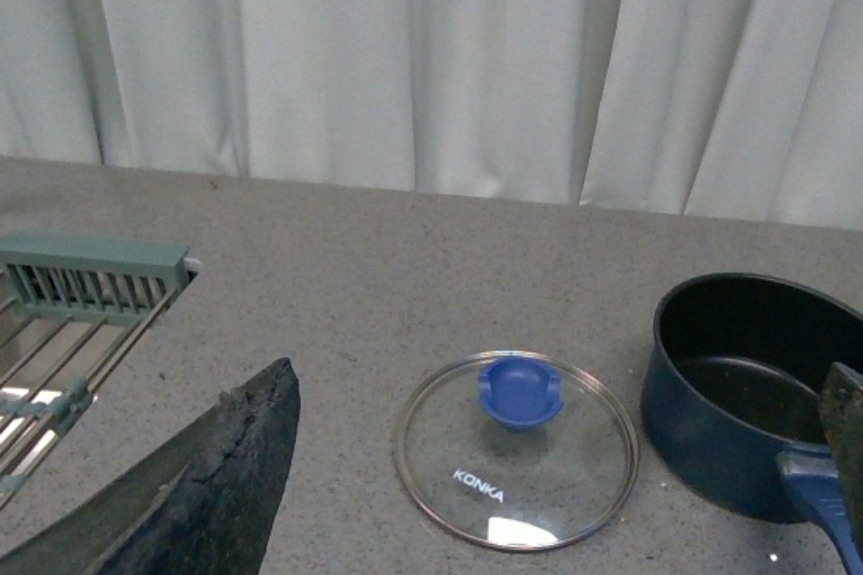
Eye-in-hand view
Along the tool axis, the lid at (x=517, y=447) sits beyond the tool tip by 24 cm.
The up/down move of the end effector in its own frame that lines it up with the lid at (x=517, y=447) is 26 cm down.
